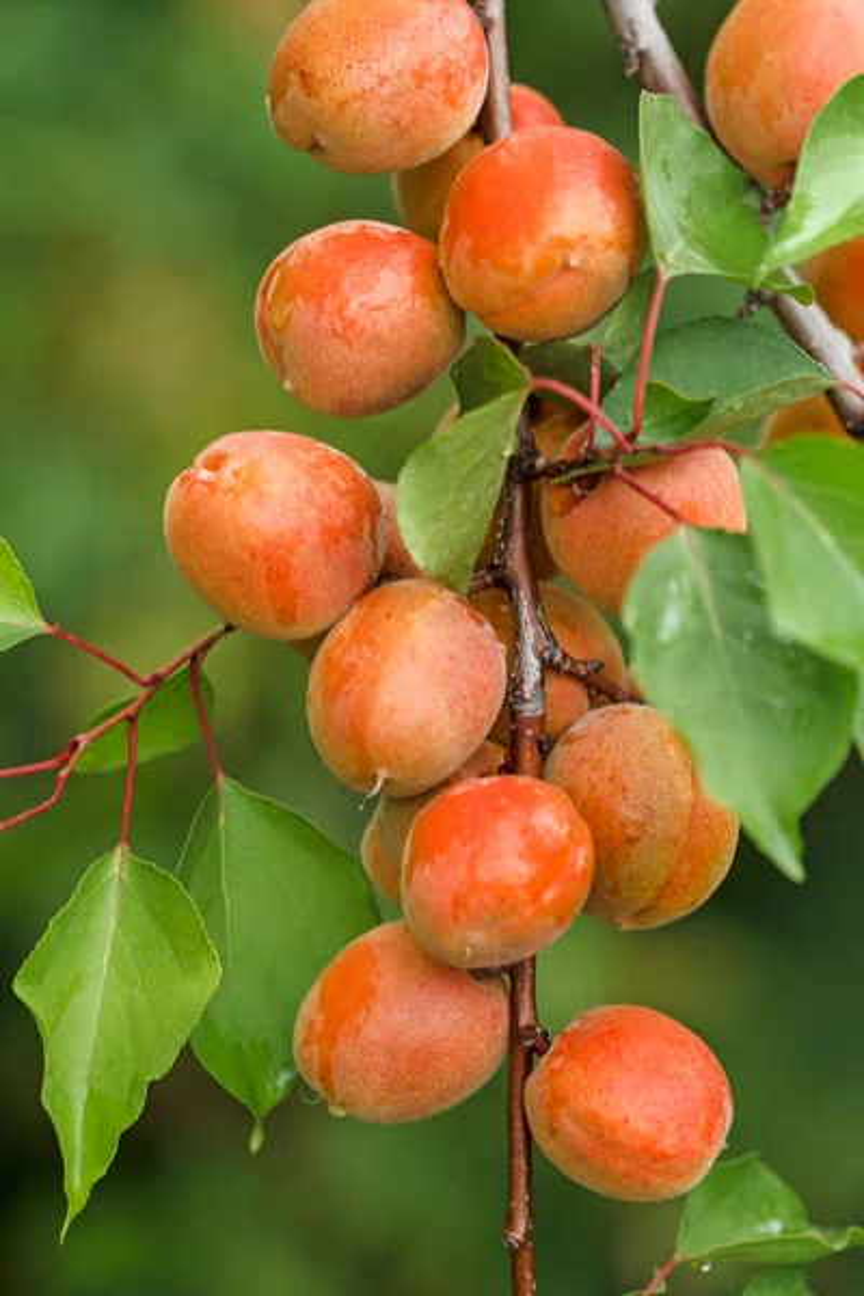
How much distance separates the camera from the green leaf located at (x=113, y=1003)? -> 54.5 centimeters
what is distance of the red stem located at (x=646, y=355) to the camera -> 50.8 centimeters
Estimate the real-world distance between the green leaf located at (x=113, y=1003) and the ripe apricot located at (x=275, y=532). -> 10.3 centimeters
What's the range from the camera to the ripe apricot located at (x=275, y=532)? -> 52.3 centimeters
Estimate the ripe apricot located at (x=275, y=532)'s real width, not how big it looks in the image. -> 4.0 centimeters
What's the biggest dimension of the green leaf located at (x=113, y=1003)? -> 7.5 centimeters
